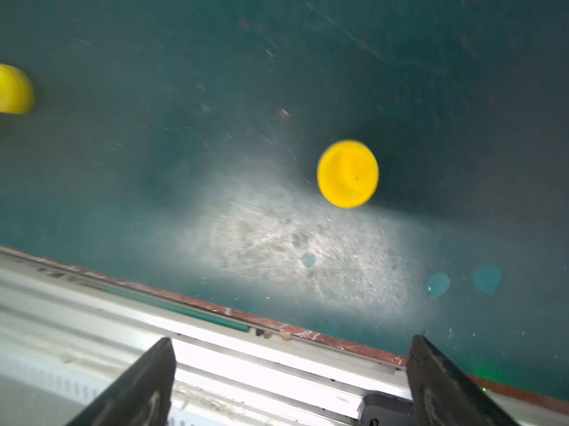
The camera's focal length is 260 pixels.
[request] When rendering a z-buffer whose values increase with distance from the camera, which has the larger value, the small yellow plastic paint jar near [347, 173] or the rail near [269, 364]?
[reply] The rail
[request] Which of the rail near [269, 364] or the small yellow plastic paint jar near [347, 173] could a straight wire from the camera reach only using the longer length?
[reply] The rail
